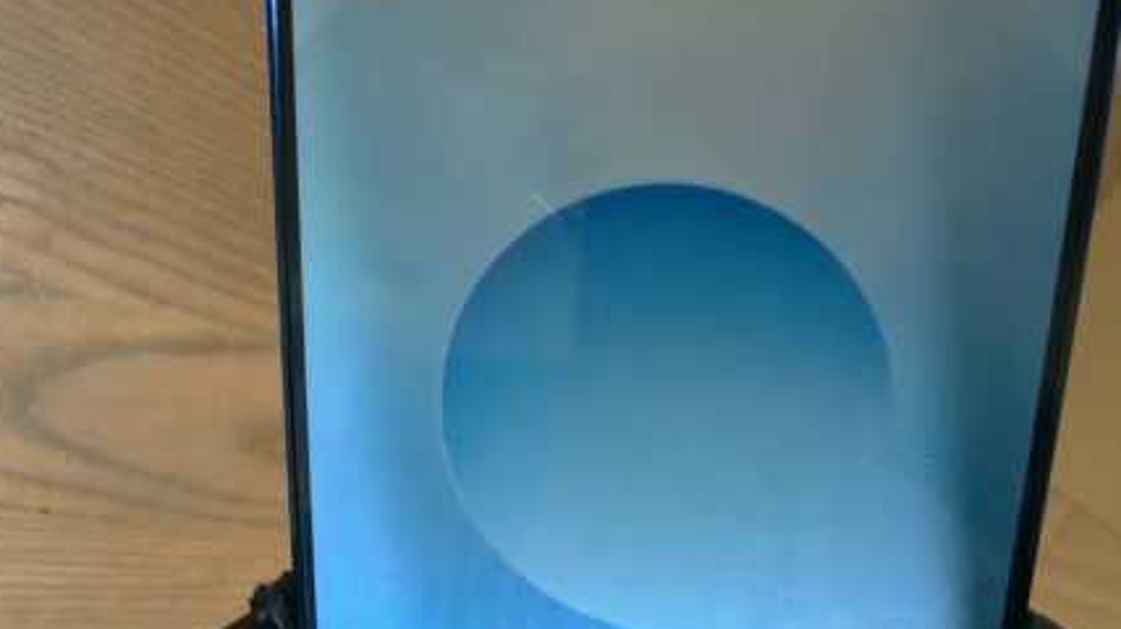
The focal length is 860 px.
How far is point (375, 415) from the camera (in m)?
0.081
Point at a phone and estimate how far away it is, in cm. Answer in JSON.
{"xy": [690, 121], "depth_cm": 7.2}
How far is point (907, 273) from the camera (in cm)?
7.6
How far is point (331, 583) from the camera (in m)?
0.086
